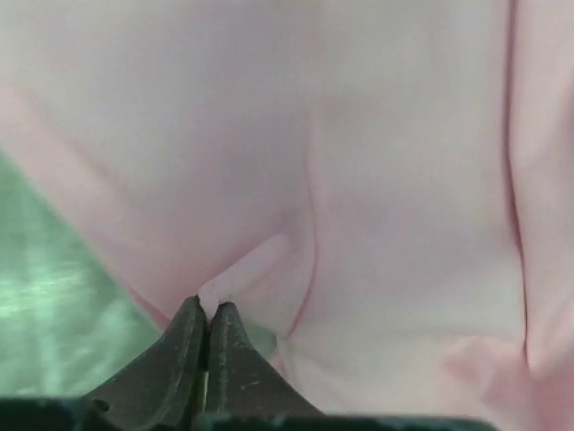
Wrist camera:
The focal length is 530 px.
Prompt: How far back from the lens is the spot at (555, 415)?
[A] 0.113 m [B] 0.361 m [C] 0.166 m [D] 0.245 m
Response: D

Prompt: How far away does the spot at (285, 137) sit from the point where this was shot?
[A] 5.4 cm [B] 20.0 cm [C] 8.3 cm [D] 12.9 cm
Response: B

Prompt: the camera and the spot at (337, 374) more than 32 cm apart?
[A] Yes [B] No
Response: B

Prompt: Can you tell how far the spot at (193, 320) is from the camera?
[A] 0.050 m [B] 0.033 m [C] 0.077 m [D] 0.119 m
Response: D

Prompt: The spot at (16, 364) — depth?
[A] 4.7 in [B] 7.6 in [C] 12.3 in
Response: B

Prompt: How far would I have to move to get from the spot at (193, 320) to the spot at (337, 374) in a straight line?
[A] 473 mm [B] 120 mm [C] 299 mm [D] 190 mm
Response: B

